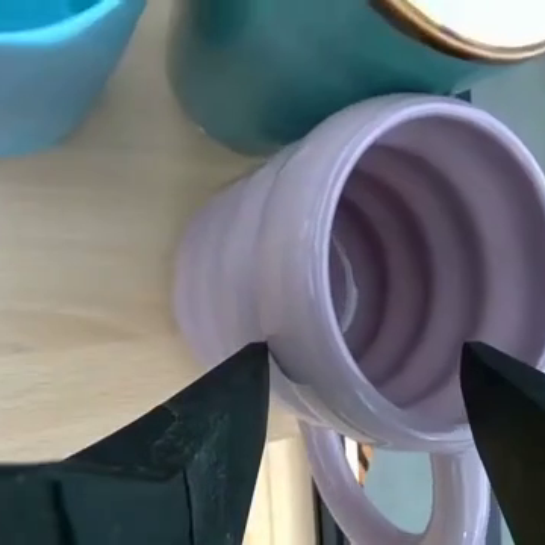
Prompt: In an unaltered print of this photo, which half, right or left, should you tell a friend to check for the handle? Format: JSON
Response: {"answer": "right"}

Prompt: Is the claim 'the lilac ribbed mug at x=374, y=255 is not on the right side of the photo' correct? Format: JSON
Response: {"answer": "no"}

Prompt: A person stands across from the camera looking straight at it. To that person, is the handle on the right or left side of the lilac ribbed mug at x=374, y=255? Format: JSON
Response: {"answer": "left"}

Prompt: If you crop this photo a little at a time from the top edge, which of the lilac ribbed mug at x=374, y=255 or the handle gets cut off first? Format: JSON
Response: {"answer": "the lilac ribbed mug"}

